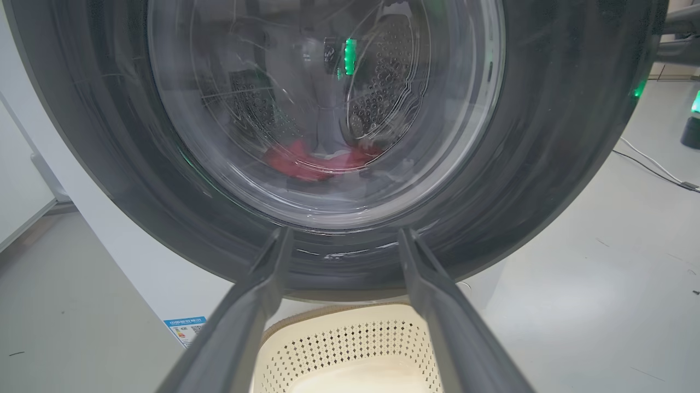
[INFO] foreground pick, the basket at x=350, y=338 vs the spot at x=178, y=126: The spot at x=178, y=126.
[INFO] the spot at x=182, y=147 distance to camera: 10.8 inches.
[INFO] deeper object, the spot at x=531, y=355 vs the spot at x=583, y=240: The spot at x=583, y=240.
[INFO] the spot at x=161, y=19 distance to camera: 8.8 inches.
[INFO] camera range gap the spot at x=618, y=314 over the spot at x=236, y=185: 8.3 inches.
